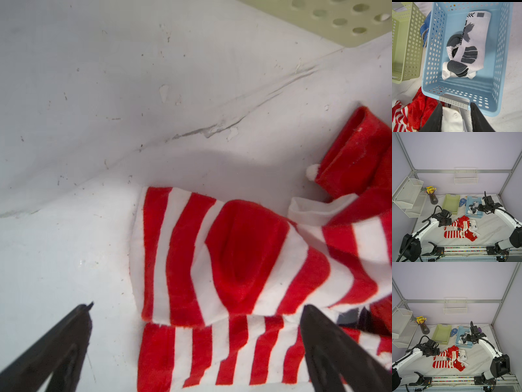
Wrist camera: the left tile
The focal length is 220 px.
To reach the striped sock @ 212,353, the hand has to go right.
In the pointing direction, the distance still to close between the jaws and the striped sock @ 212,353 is 4 cm.
